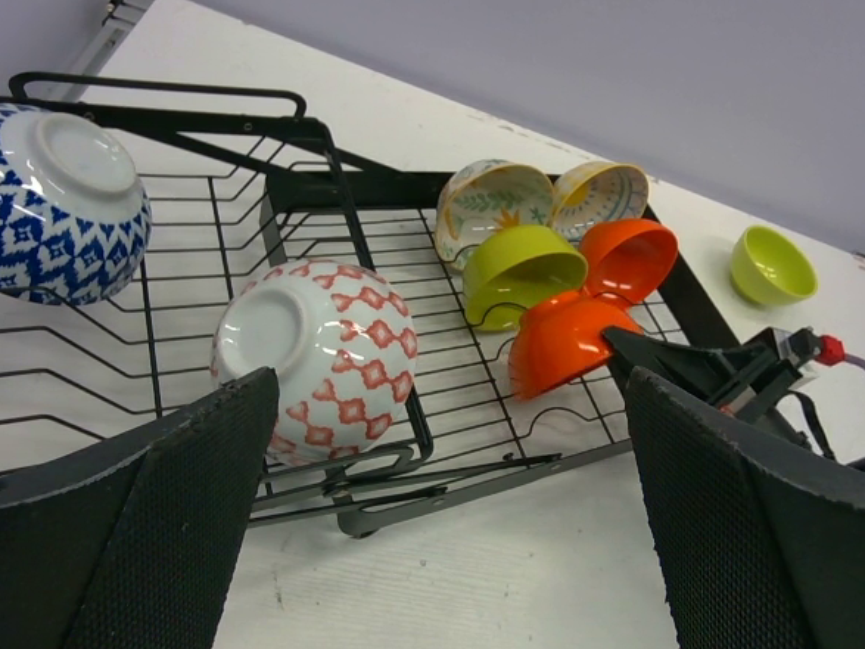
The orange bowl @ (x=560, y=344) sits 10.1 inches from the gripper's fingertips.
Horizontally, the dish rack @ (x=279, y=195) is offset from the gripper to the left.
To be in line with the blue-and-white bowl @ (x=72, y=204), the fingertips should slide 7.2 inches to the left.
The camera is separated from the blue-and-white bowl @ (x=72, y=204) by 10.7 inches.
